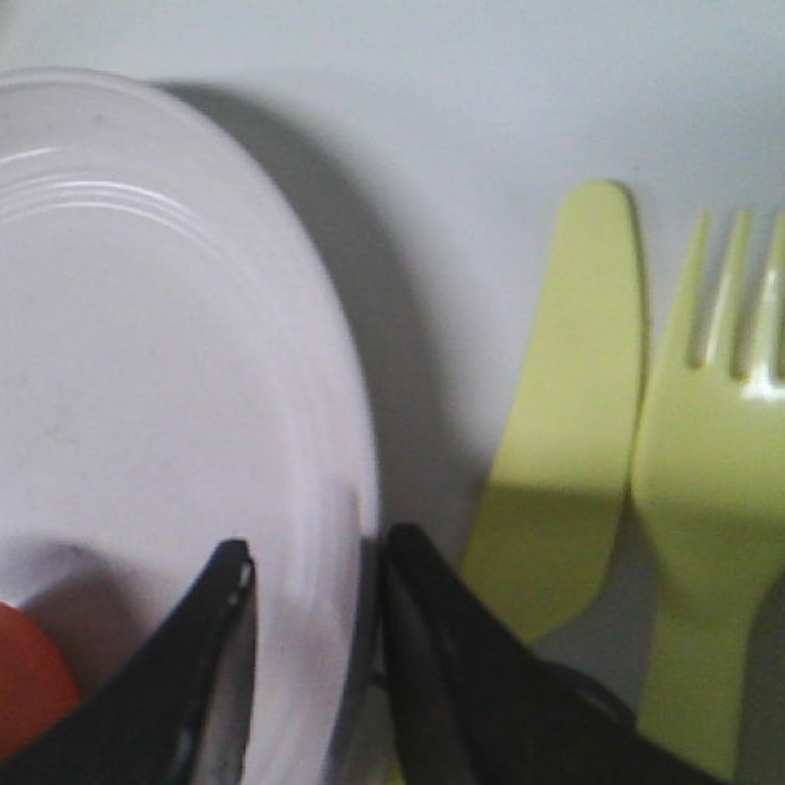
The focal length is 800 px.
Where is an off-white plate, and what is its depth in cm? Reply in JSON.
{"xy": [74, 362], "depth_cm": 18.6}
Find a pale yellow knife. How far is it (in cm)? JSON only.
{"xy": [571, 411], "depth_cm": 13.5}
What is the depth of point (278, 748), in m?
0.141
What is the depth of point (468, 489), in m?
0.145
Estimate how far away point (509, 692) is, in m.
0.073
